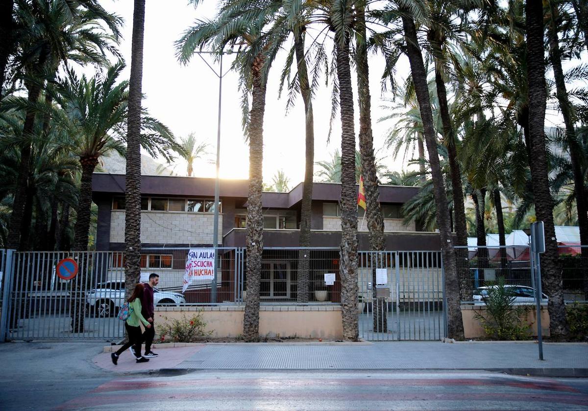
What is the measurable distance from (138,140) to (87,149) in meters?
5.17

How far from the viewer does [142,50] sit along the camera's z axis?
13930mm

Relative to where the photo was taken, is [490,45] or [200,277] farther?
[490,45]

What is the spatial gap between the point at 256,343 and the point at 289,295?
1.66 meters

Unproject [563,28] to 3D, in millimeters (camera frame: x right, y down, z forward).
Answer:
(10398, -6847, 19000)

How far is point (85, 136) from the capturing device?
698 inches

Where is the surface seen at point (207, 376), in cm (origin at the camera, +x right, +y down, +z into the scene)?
(-155, 308, 884)

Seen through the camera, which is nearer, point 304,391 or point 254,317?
point 304,391

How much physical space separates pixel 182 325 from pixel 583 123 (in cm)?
1848

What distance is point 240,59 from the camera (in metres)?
15.9

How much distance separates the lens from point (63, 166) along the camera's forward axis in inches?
1141

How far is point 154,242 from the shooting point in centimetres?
2891

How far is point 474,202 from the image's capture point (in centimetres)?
3397

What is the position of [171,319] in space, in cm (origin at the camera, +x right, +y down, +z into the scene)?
(-323, 301, 1302)

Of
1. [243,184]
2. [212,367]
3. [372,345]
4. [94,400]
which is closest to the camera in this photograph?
[94,400]

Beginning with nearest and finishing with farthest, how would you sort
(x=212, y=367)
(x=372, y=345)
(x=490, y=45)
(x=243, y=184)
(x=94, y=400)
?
(x=94, y=400) < (x=212, y=367) < (x=372, y=345) < (x=490, y=45) < (x=243, y=184)

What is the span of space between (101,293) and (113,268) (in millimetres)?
759

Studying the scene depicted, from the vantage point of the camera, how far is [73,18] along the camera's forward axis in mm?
16078

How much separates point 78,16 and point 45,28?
1913 mm

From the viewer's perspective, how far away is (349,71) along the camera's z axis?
1352cm

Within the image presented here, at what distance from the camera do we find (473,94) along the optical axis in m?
18.0

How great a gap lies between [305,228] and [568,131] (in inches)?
430
